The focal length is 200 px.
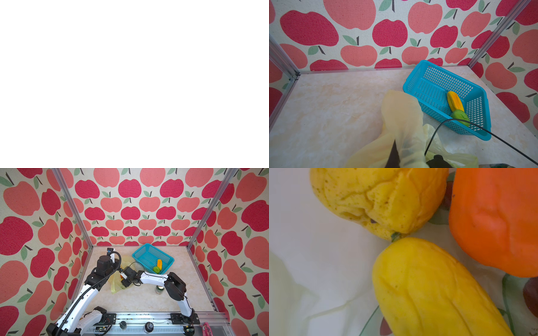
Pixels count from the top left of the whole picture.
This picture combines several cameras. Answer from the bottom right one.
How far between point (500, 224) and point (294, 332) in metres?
0.164

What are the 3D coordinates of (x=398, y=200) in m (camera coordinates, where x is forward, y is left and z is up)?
(0.101, 0.001, 0.023)

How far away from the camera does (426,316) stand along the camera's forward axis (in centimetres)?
9.3

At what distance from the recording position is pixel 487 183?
0.268 ft

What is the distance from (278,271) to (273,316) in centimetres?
3.1

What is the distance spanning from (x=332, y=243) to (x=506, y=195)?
13.5cm

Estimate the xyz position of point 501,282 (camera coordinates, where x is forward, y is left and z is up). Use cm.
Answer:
(12.2, -6.5, -1.9)

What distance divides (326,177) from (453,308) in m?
0.083

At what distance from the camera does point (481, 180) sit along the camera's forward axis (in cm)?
8.3

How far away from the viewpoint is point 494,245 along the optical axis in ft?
0.280

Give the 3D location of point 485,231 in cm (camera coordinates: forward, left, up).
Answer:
(8.5, -3.7, 0.9)

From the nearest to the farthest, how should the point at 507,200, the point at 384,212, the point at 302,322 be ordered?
the point at 507,200
the point at 384,212
the point at 302,322

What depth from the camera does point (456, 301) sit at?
9.0 centimetres

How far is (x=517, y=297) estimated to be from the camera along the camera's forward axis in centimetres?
11.7

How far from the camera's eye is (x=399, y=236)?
0.124m

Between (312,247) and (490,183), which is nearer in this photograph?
(490,183)

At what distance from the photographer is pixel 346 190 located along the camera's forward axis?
0.340ft

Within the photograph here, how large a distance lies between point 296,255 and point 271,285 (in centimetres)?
2.8

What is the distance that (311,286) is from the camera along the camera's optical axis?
17.4cm

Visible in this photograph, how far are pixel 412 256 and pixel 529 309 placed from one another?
82 millimetres

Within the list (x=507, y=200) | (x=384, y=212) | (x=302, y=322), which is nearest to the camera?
(x=507, y=200)

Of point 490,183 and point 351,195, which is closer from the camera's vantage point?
point 490,183
